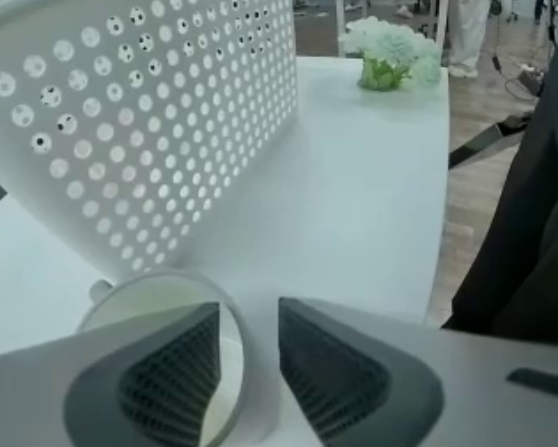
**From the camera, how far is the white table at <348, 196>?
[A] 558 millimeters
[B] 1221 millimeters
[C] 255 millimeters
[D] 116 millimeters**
[C]

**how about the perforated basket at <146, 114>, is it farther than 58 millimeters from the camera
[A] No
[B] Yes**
[B]

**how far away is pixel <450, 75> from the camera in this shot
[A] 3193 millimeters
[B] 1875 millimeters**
[B]

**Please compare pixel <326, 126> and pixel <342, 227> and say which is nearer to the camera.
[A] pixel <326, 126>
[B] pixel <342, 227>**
[B]

